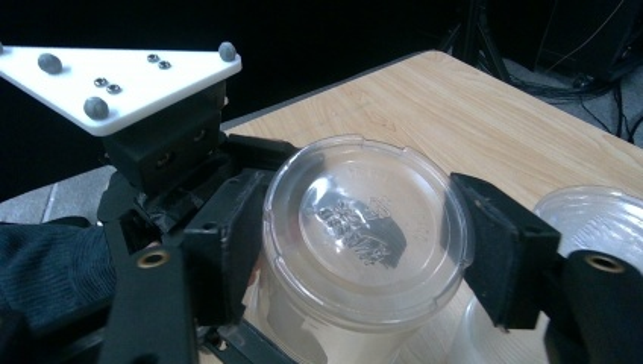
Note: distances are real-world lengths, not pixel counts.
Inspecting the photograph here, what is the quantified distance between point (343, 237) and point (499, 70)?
1513 millimetres

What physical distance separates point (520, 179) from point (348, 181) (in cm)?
35.0

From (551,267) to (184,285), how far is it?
0.073 meters

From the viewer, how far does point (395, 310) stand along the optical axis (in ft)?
0.295

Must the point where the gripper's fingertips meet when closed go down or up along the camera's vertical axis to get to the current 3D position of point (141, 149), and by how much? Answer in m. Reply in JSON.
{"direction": "up", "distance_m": 0.019}

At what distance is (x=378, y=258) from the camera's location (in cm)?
9.6

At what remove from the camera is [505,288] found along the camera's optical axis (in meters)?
0.072

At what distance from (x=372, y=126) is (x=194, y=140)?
1.177ft

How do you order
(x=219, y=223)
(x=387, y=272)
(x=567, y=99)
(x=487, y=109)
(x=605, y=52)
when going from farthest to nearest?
(x=567, y=99)
(x=605, y=52)
(x=487, y=109)
(x=387, y=272)
(x=219, y=223)

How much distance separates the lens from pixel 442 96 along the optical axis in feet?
1.644

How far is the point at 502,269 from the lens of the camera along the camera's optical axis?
0.073 m

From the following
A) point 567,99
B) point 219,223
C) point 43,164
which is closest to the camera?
point 219,223

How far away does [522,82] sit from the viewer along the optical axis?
142.4 centimetres

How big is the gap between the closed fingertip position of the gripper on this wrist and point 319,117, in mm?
415

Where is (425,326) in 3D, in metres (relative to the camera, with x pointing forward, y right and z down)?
(0.274, 0.087, 0.121)

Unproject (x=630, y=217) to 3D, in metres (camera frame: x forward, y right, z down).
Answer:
(0.113, 0.107, 0.013)

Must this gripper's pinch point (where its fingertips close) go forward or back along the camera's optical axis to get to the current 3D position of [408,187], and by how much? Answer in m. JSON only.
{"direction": "back", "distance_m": 0.021}

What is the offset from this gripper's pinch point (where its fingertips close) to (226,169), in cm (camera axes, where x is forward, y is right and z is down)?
(5.3, -5.6, -1.3)

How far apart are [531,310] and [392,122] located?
42.3 centimetres

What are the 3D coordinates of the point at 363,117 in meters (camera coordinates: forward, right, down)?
(0.495, 0.063, -0.096)

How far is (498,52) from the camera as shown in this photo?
1339 millimetres

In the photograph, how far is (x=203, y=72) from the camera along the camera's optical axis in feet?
0.428

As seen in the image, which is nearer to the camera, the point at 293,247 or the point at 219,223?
the point at 219,223

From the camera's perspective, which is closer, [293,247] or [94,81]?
[293,247]

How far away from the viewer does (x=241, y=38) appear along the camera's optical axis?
1.237 m

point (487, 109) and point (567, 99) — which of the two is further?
point (567, 99)

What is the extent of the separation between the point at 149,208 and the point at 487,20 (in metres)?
1.556
